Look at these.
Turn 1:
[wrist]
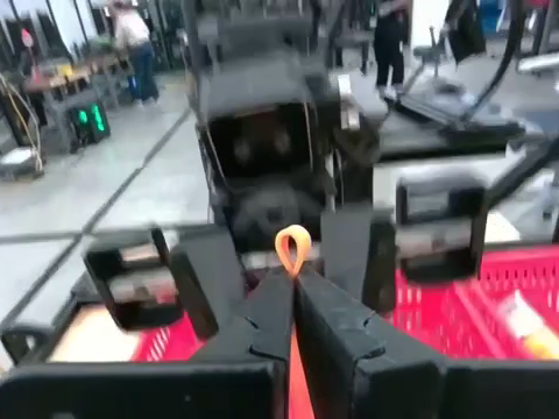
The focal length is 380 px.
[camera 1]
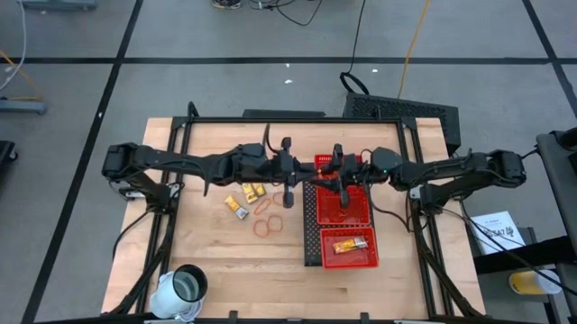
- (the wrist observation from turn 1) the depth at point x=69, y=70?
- about 4.24 m
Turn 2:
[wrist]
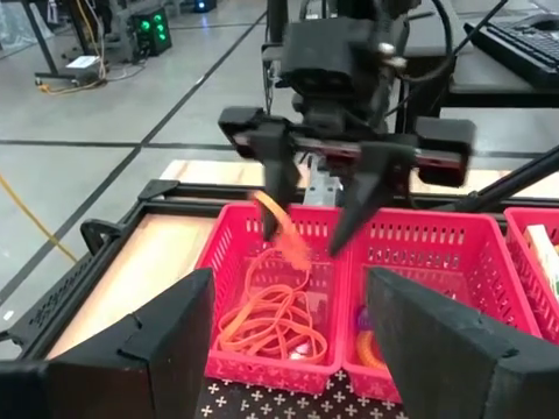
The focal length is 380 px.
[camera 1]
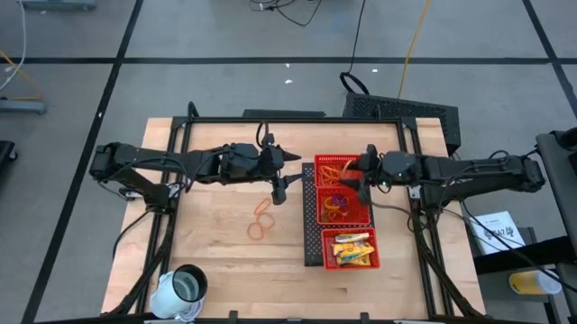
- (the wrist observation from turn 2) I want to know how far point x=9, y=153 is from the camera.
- about 2.75 m
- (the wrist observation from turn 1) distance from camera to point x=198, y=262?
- about 0.15 m
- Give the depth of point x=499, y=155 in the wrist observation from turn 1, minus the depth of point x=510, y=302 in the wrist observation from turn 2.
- 0.61 m
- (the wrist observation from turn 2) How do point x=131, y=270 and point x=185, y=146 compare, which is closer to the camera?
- point x=131, y=270
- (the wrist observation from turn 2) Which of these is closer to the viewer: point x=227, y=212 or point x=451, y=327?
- point x=451, y=327
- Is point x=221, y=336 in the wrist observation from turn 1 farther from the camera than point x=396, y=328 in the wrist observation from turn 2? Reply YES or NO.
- NO
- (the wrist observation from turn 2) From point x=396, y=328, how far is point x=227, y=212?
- about 0.26 m
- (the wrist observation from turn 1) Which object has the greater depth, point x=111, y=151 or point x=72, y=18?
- point x=72, y=18
